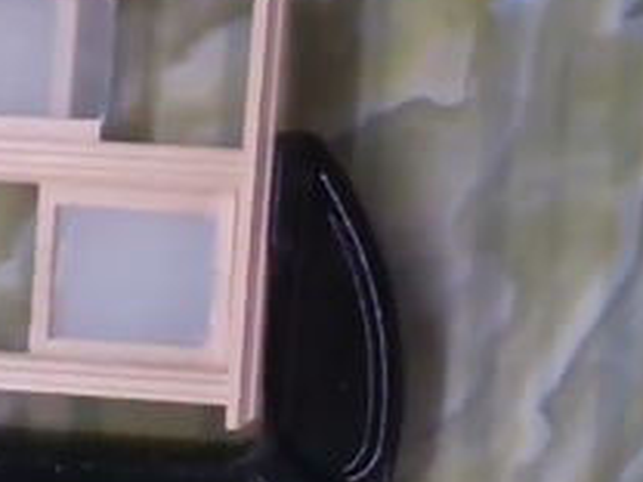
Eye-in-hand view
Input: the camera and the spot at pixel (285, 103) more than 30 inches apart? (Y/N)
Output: N
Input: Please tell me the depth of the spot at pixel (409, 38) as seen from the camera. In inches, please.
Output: 16.9 inches
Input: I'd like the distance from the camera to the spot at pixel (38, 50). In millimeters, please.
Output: 419 millimeters
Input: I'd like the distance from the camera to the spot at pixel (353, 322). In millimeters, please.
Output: 405 millimeters
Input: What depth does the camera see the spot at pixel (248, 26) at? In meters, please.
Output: 0.430 meters
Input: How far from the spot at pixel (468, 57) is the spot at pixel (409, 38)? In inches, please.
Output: 0.7 inches
